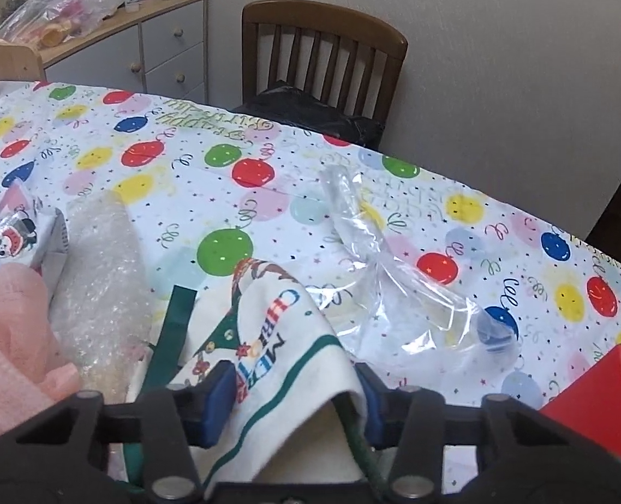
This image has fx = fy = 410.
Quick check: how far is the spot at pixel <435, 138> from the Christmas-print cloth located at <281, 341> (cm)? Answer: 105.6 centimeters
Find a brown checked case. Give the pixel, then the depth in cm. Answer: I can't spot any brown checked case.
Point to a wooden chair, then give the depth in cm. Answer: <326, 58>, 99.4 centimeters
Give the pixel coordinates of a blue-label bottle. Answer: I can't tell, because I don't see any blue-label bottle.
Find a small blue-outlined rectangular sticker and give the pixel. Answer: The camera can't see the small blue-outlined rectangular sticker from here.
